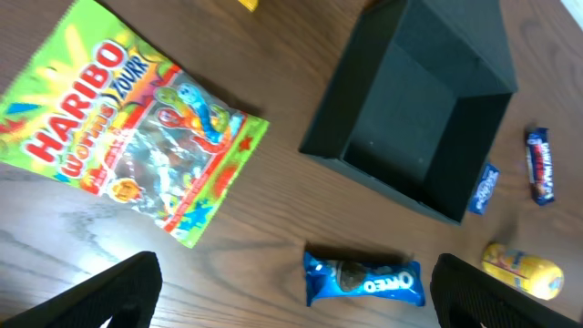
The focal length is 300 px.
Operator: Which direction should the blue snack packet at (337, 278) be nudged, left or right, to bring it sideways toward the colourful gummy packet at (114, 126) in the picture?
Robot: left
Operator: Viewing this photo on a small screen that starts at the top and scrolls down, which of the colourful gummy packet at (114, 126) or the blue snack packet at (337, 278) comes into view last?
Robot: the blue snack packet
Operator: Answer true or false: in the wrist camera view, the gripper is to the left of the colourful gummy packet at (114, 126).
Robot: false
